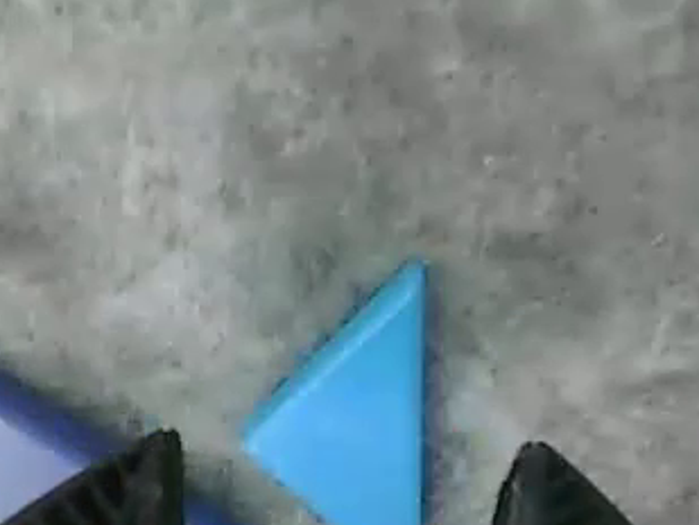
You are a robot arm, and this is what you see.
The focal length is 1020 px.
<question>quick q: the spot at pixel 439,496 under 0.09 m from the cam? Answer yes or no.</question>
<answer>No.</answer>
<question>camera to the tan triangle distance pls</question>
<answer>Not in this picture.</answer>
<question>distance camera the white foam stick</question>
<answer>Not in this picture.</answer>
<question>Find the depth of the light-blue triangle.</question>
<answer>Around 0.140 m.</answer>
